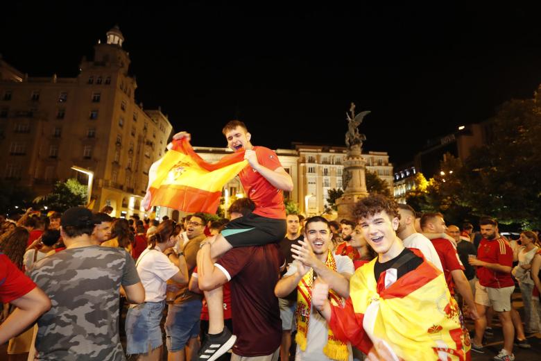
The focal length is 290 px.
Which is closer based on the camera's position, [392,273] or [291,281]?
[392,273]

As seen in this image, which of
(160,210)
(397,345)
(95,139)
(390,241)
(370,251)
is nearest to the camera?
(397,345)

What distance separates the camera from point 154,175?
4.67 metres

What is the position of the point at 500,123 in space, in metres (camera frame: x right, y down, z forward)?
(18.68, -4.65, 23.19)

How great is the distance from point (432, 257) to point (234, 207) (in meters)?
2.86

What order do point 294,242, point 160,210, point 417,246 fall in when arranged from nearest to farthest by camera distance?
1. point 417,246
2. point 294,242
3. point 160,210

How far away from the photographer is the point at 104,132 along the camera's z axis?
143ft

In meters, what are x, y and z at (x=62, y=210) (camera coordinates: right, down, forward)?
(-24.25, 3.44, 33.31)

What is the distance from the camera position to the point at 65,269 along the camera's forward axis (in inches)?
107

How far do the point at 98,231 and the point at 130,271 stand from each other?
6.44 ft

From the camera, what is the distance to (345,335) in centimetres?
256

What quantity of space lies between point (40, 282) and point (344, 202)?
78.6 ft

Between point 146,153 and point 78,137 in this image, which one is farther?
point 146,153

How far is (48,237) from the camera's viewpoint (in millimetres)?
5527

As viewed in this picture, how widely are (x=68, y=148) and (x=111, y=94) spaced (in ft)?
34.6

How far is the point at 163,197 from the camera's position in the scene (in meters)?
4.44

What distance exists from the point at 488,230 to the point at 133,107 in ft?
179

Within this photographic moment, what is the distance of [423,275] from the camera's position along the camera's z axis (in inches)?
91.5

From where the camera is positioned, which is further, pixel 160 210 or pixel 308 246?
pixel 160 210

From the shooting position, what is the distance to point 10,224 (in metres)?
7.78

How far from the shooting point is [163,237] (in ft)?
15.9

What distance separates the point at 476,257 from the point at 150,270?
7.81 metres

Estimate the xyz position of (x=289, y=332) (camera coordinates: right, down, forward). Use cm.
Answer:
(36, 287, 538)
